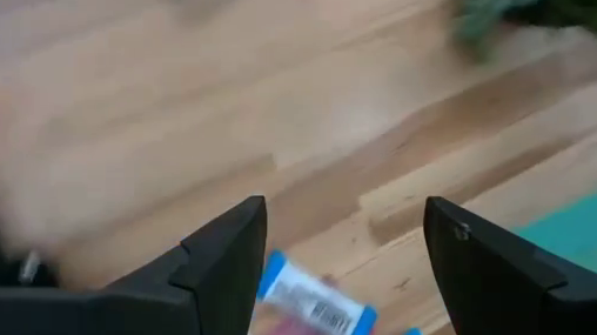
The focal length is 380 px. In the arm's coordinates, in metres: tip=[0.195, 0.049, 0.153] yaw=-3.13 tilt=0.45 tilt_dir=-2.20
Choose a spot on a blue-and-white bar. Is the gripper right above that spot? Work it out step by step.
Blue-and-white bar: at (315, 305)
Going straight down, the gripper lands at: (265, 179)
Gap right in the image ≈ 0.035 m
Gap up in the image ≈ -0.090 m
Image right, in the arm's axes = (cos(yaw), sin(yaw)) = (cos(-3.13), sin(-3.13)) = (-1.000, -0.012)
Image up, in the arm's axes = (-sin(yaw), cos(yaw)) = (0.012, -1.000)
Move = gap right * image right + gap up * image up = 0.035 * (-1.000, -0.012) + (-0.090) * (0.012, -1.000) = (-0.036, 0.090) m
Goal = tip + move = (0.195, 0.049) + (-0.036, 0.090) = (0.159, 0.139) m
Length of the move = sqrt((-0.036)^2 + 0.090^2) = 0.097 m
Lined up (within 0.02 m)? 0.097 >= 0.02, so no
